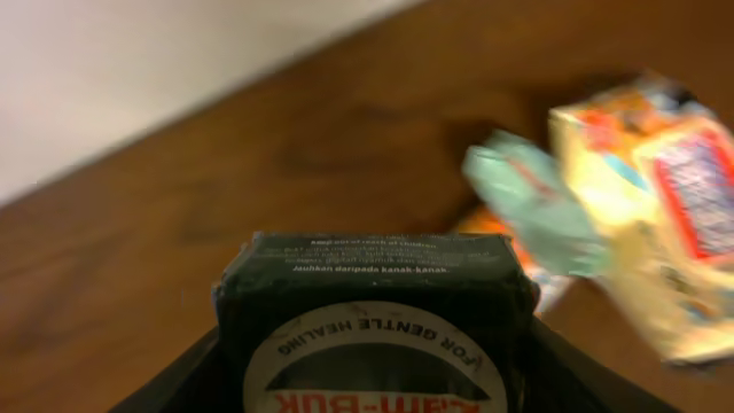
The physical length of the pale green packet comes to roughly 117 millimetres.
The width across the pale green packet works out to 46 millimetres.
